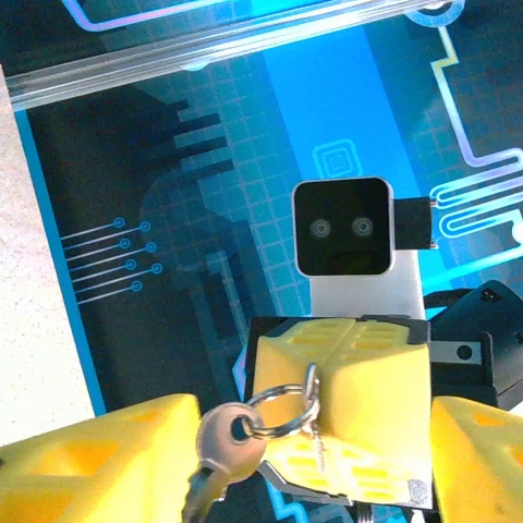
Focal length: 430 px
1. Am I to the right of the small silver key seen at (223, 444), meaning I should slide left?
yes
